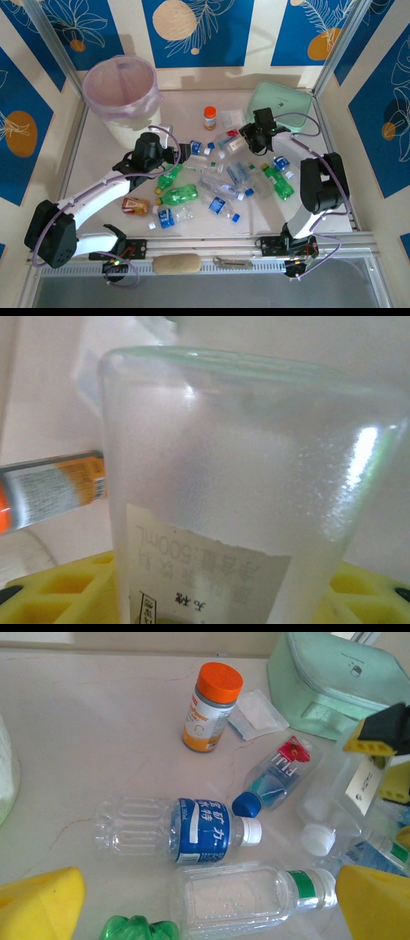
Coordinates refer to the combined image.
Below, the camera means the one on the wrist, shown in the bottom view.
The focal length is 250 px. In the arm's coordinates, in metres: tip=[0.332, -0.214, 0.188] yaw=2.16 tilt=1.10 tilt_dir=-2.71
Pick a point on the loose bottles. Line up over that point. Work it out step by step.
Loose bottles: pixel (179, 830)
Where the gripper would land: (163, 923)
Gap right in the image ~ 0.006 m
Gap up in the image ~ 0.072 m
Image right, in the arm's axes = (cos(yaw), sin(yaw)) = (cos(2.16), sin(2.16)) = (-0.556, 0.831)
Image up, in the arm's axes = (-sin(yaw), cos(yaw)) = (-0.831, -0.556)
Move = gap right * image right + gap up * image up = 0.006 * (-0.556, 0.831) + 0.072 * (-0.831, -0.556) = (-0.063, -0.035) m
Goal = tip + move = (0.332, -0.214) + (-0.063, -0.035) = (0.269, -0.249) m
Length of the move = sqrt((-0.063)**2 + (-0.035)**2) = 0.072 m
Lined up to begin with (within 0.02 m)? 0.072 >= 0.02, so no
